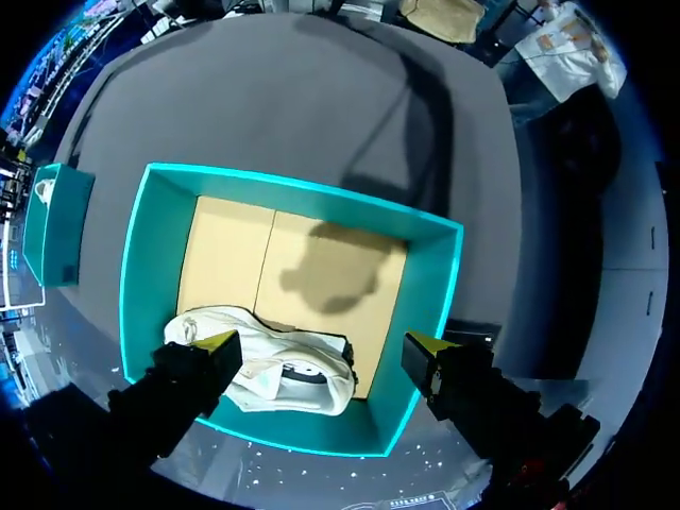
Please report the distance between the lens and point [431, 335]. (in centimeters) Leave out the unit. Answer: 20.9
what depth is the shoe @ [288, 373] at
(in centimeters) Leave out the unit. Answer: 28.3
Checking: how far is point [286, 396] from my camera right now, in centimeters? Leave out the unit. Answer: 24.6
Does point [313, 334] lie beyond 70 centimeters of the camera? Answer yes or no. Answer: no
